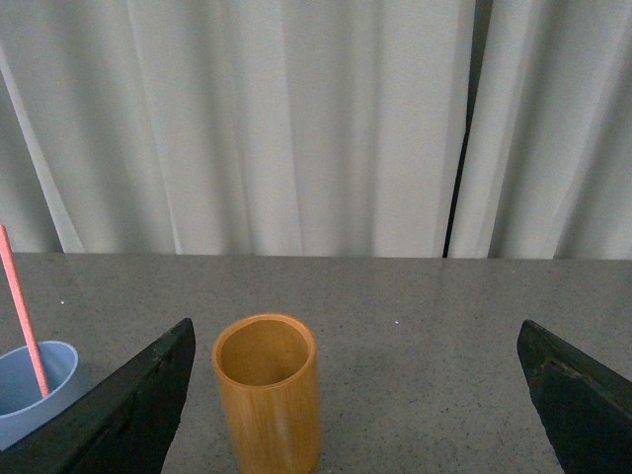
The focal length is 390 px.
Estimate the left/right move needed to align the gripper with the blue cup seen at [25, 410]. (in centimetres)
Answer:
left by 22.0 centimetres
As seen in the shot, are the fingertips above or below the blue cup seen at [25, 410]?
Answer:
above
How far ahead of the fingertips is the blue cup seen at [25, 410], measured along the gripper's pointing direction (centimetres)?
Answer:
10.7 centimetres
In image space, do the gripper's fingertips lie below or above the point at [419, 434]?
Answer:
above
